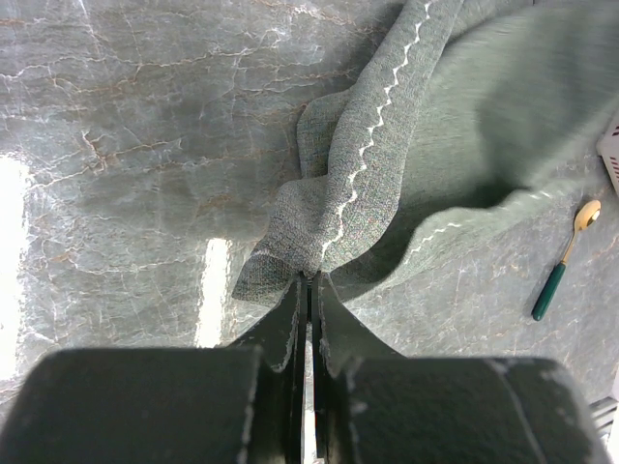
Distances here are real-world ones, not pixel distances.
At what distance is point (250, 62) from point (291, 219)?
133mm

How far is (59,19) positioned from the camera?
18.5cm

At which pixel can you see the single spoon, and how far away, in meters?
(565, 257), 0.517 meters

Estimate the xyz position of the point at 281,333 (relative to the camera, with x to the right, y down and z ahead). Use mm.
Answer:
(-7, 23, 86)

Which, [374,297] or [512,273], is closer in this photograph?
[374,297]

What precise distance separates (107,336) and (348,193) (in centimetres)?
16.9

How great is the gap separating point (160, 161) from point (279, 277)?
0.12m

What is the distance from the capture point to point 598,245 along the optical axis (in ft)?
1.88

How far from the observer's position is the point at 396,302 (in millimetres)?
352

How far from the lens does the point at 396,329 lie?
1.181ft

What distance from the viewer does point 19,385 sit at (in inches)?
8.08

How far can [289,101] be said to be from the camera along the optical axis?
0.26 meters

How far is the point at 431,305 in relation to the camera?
38.2 cm

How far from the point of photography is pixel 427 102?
315mm

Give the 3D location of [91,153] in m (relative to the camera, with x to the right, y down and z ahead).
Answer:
(-0.120, -0.043, 0.202)

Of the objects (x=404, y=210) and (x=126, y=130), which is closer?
(x=126, y=130)

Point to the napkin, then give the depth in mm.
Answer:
(388, 163), 193 mm

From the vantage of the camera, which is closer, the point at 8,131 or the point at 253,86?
the point at 8,131

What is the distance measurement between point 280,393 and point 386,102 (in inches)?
7.89
